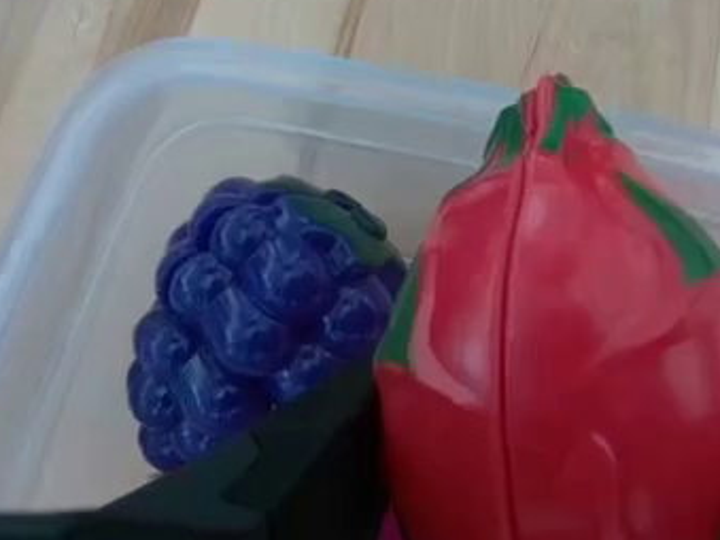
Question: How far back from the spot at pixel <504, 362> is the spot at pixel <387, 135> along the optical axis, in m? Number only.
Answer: 0.106

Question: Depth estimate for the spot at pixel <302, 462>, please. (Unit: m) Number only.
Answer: 0.069

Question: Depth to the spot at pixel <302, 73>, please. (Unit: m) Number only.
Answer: 0.186

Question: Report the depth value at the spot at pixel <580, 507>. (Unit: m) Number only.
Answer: 0.069

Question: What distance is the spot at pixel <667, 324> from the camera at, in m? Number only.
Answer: 0.066

